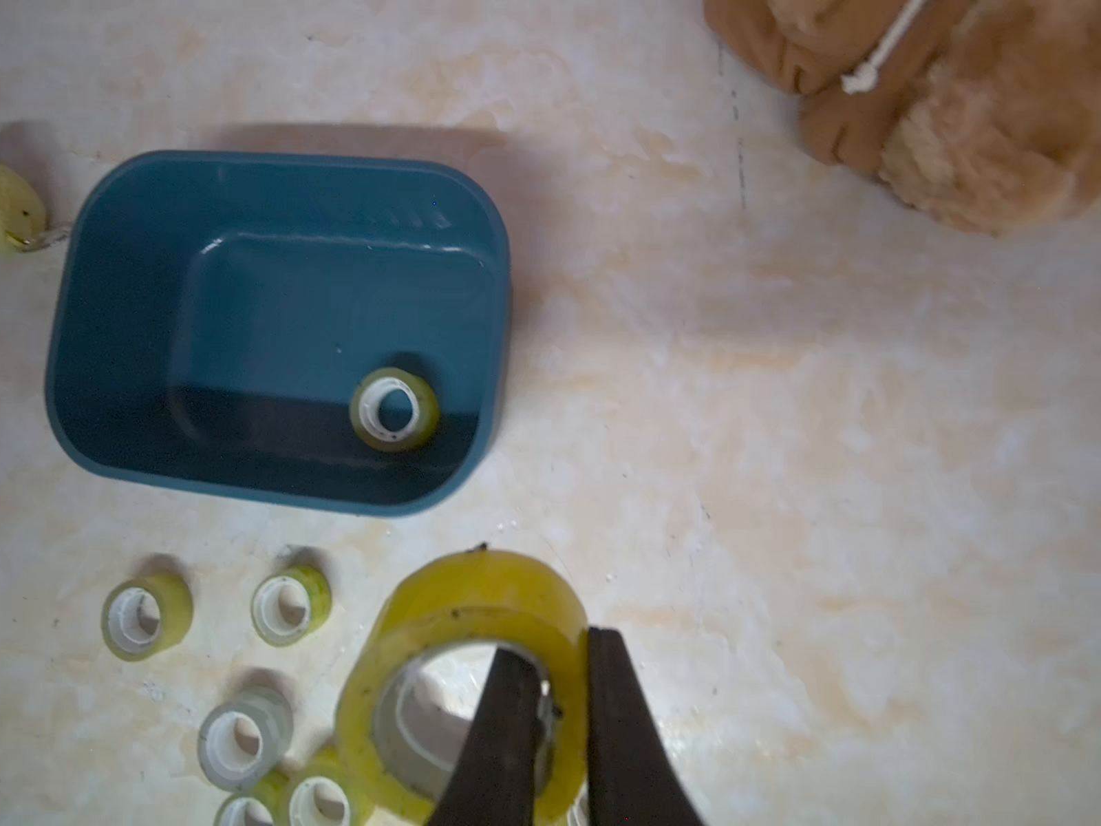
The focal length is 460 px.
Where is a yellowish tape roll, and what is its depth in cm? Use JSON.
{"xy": [149, 606], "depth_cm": 30.1}
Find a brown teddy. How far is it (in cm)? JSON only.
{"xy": [1002, 107], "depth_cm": 17.7}
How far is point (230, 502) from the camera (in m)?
0.302
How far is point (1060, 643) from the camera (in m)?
0.246
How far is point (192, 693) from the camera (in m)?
0.291
